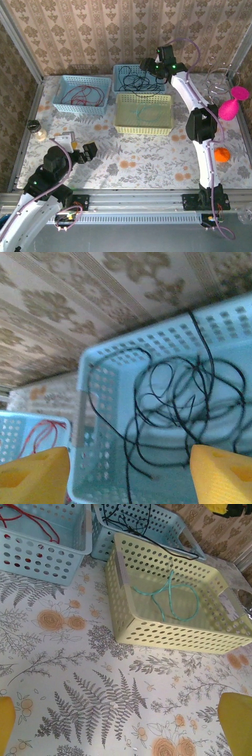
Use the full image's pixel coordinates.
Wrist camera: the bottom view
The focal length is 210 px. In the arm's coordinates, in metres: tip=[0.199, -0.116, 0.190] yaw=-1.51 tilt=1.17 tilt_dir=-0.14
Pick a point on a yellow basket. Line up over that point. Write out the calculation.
Yellow basket: pixel (178, 638)
Spot straight below the gripper: (47, 754)
Gap right in the image ~ 0.180 m
Gap up in the image ~ 0.175 m
Image right, in the arm's axes = (cos(yaw), sin(yaw)) = (cos(-1.51), sin(-1.51)) = (0.061, -0.998)
Image up, in the arm's axes = (-sin(yaw), cos(yaw)) = (0.998, 0.061)
Move = gap right * image right + gap up * image up = 0.180 * (0.061, -0.998) + 0.175 * (0.998, 0.061) = (0.186, -0.169) m
Target = tip + move = (0.199, -0.116) + (0.186, -0.169) = (0.385, -0.285) m
Distance to move = sqrt(0.186**2 + (-0.169)**2) = 0.251 m
Already lined up (within 0.02 m)? 0.251 >= 0.02, so no
